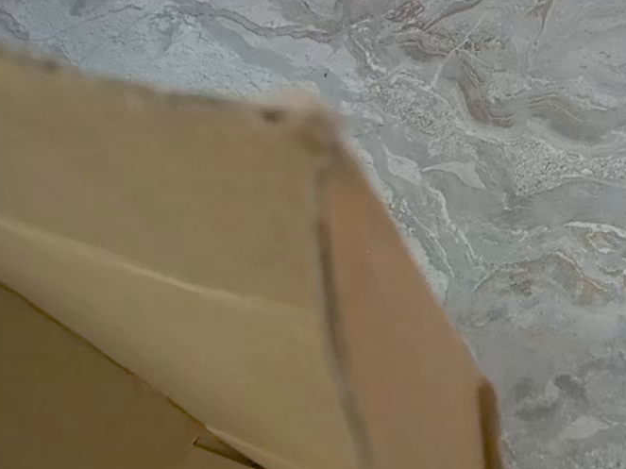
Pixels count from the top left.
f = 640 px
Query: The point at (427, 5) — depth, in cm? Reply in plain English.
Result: The z-distance from the camera to the point at (427, 5) is 40.0 cm.
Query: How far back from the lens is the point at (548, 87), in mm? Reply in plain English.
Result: Seen from the camera, the point at (548, 87) lies at a depth of 334 mm.
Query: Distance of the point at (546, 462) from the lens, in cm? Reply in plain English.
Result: The point at (546, 462) has a depth from the camera of 24.9 cm.
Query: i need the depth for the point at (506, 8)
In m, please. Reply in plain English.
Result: In this image, the depth of the point at (506, 8) is roughly 0.372 m.
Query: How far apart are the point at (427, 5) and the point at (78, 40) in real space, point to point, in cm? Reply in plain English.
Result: The straight-line distance between the point at (427, 5) and the point at (78, 40) is 26.8 cm.
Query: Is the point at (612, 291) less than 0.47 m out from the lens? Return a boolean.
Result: True
